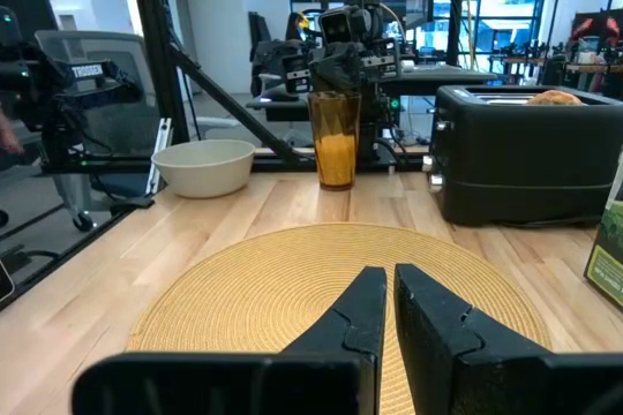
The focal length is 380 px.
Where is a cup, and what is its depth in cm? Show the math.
Position in the image: (332, 105)
Edges: (314, 141), (357, 141)
Apparent size = 357 - 314 = 43 px
Actual size ≈ 7.1 cm
Depth = focal length · actual size / apparent size = 380 · 7.1 / 43 = 62.7 cm
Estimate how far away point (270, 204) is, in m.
0.60
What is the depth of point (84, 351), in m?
0.31
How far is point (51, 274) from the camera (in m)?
0.42
